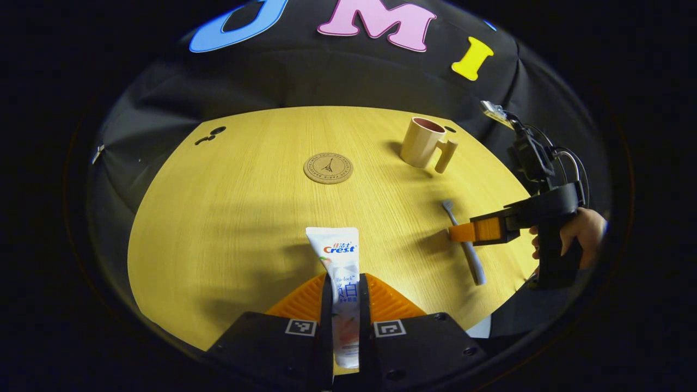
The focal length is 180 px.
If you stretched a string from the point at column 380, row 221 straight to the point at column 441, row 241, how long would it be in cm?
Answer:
11
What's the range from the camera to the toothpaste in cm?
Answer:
12
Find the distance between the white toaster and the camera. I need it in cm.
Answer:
No white toaster in view.
